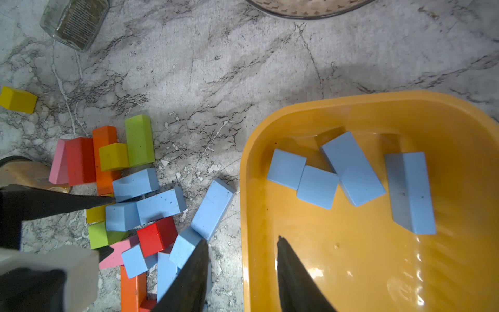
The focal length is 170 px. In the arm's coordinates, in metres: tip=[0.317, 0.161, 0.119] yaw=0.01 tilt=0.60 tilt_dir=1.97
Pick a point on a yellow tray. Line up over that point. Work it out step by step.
Yellow tray: at (376, 268)
Where the gripper would land: (265, 212)
Error right in the picture ≈ 0.104 m
Error up in the picture ≈ -0.045 m
Picture right, in the arm's axes = (cos(yaw), sin(yaw)) = (cos(0.01), sin(0.01)) = (1.000, 0.010)
Picture up, in the arm's axes = (-sin(yaw), cos(yaw)) = (-0.010, 1.000)
Move = error right × picture right + error up × picture up = 0.104 × (1.000, 0.010) + (-0.045) × (-0.010, 1.000) = (0.104, -0.044) m
Goal = tip + move = (0.317, 0.161) + (0.104, -0.044) = (0.421, 0.117) m
Length of the move = √(0.104² + (-0.044)²) = 0.113 m
Lined up already (within 0.02 m)? 0.113 ≥ 0.02, so no
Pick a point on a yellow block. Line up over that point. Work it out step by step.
Yellow block: at (113, 153)
Where the gripper would land: (265, 212)
Error right in the picture ≈ -0.193 m
Error up in the picture ≈ 0.058 m
Picture right, in the arm's axes = (cos(yaw), sin(yaw)) = (cos(0.01), sin(0.01)) = (1.000, 0.010)
Picture up, in the arm's axes = (-sin(yaw), cos(yaw)) = (-0.010, 1.000)
Move = error right × picture right + error up × picture up = -0.193 × (1.000, 0.010) + 0.058 × (-0.010, 1.000) = (-0.194, 0.056) m
Goal = tip + move = (0.317, 0.161) + (-0.194, 0.056) = (0.123, 0.217) m
Length of the move = √((-0.194)² + 0.056²) = 0.202 m
Lined up already (within 0.02 m)? 0.202 ≥ 0.02, so no
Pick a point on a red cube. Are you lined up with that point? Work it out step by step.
Red cube: at (156, 235)
Where the gripper would land: (265, 212)
Error right in the picture ≈ -0.125 m
Error up in the picture ≈ -0.032 m
Picture right, in the arm's axes = (cos(yaw), sin(yaw)) = (cos(0.01), sin(0.01)) = (1.000, 0.010)
Picture up, in the arm's axes = (-sin(yaw), cos(yaw)) = (-0.010, 1.000)
Move = error right × picture right + error up × picture up = -0.125 × (1.000, 0.010) + (-0.032) × (-0.010, 1.000) = (-0.125, -0.033) m
Goal = tip + move = (0.317, 0.161) + (-0.125, -0.033) = (0.192, 0.128) m
Length of the move = √((-0.125)² + (-0.033)²) = 0.129 m
Lined up (within 0.02 m)? 0.129 ≥ 0.02, so no
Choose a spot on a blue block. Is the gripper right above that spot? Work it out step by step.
Blue block: at (406, 166)
Where the gripper would land: (265, 212)
Error right in the picture ≈ 0.116 m
Error up in the picture ≈ 0.045 m
Picture right, in the arm's axes = (cos(yaw), sin(yaw)) = (cos(0.01), sin(0.01)) = (1.000, 0.010)
Picture up, in the arm's axes = (-sin(yaw), cos(yaw)) = (-0.010, 1.000)
Move = error right × picture right + error up × picture up = 0.116 × (1.000, 0.010) + 0.045 × (-0.010, 1.000) = (0.116, 0.046) m
Goal = tip + move = (0.317, 0.161) + (0.116, 0.046) = (0.433, 0.207) m
Length of the move = √(0.116² + 0.046²) = 0.125 m
Lined up (within 0.02 m)? 0.125 ≥ 0.02, so no
